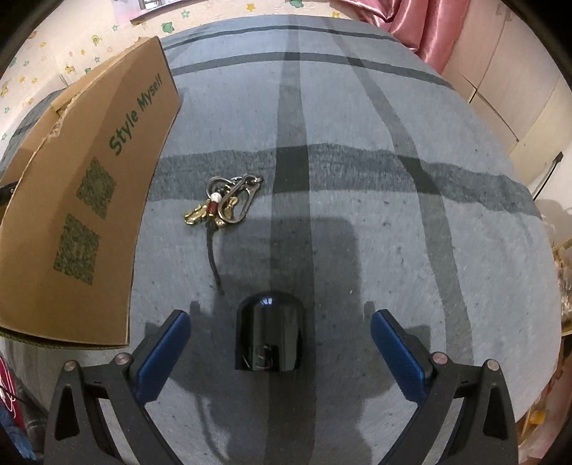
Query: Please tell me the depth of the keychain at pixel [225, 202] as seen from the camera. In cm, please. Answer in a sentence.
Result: The keychain at pixel [225, 202] sits about 15.4 centimeters away.
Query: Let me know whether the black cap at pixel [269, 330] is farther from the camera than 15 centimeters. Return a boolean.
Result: False
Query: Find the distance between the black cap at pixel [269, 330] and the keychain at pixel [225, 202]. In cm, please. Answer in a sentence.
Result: I'd say 9.7 centimeters.
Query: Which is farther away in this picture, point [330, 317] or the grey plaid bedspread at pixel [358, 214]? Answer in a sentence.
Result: The grey plaid bedspread at pixel [358, 214] is the farther one.
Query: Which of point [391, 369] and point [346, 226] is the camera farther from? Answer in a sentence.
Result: The more distant is point [346, 226].
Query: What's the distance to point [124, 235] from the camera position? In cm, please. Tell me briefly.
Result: 13.4 centimeters.
